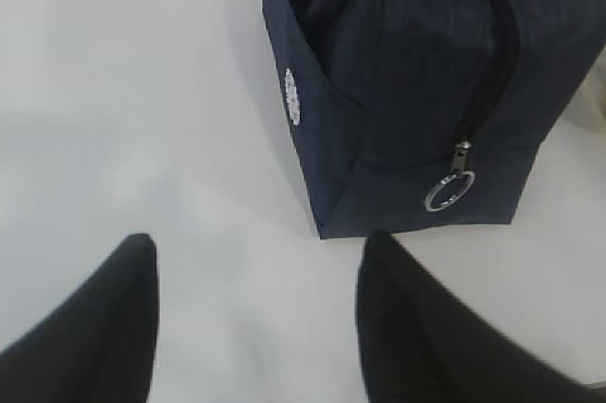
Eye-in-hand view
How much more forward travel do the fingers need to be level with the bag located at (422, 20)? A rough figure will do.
14 centimeters
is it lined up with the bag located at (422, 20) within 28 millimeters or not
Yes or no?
No
